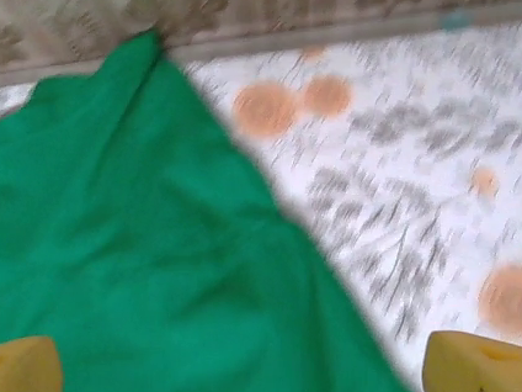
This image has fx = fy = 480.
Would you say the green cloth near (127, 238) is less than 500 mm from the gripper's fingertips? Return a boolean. true
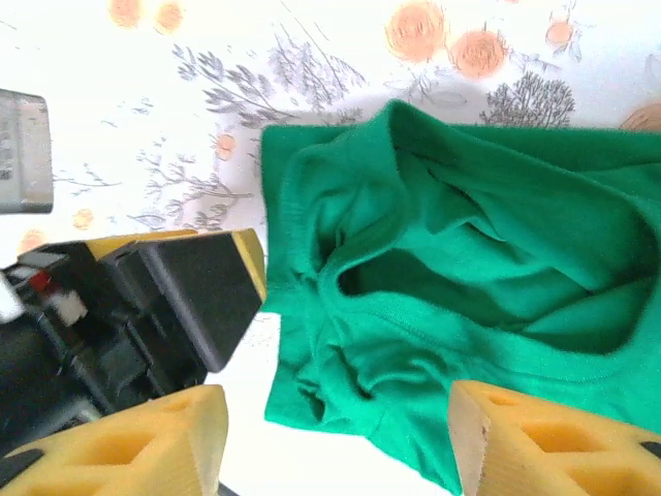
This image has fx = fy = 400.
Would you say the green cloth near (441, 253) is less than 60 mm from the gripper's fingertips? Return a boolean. false
